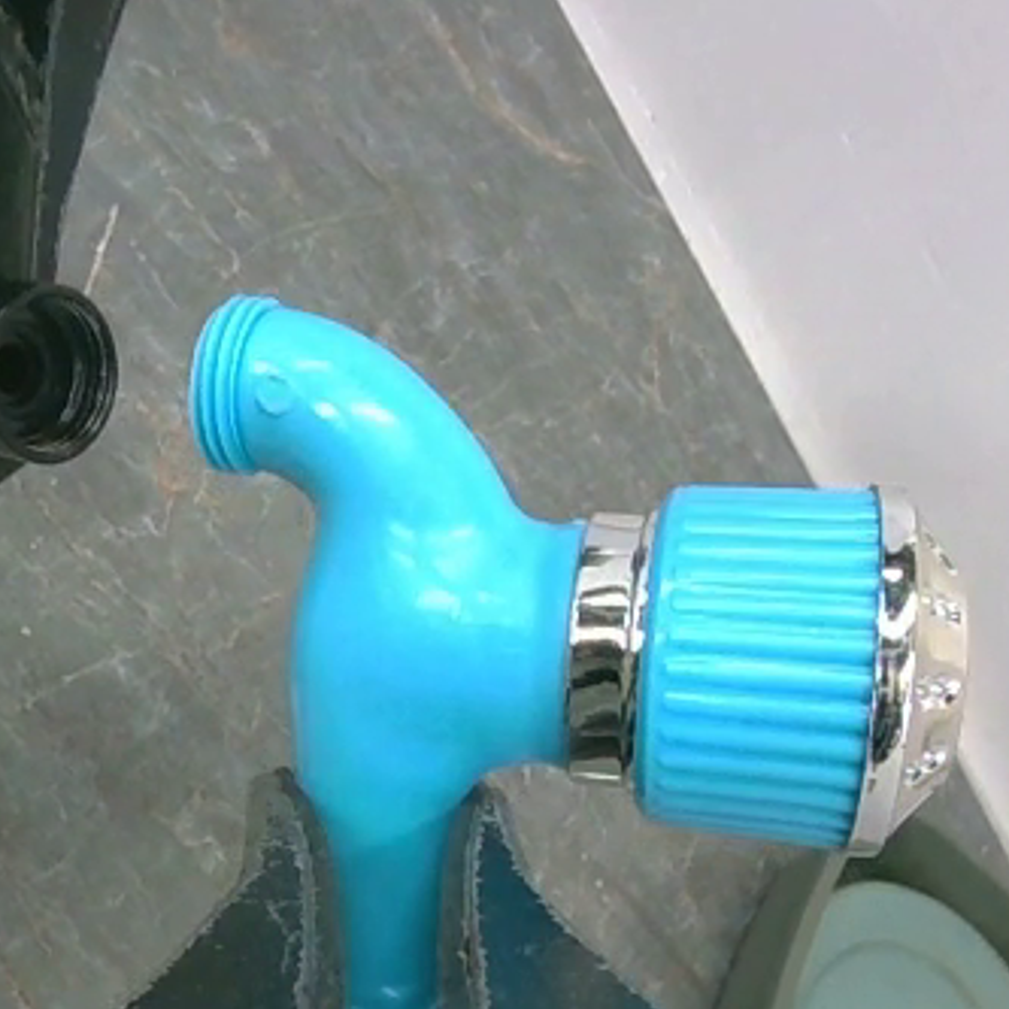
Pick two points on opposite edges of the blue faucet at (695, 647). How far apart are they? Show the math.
True size ~ 7.0 cm
Edges: (295, 732), (959, 592)
Size in pixels = sqrt((959 - 295)**2 + (732 - 592)**2) = 679 px
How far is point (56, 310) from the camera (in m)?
0.155
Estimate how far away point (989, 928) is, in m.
0.587
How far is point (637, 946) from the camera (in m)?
0.521
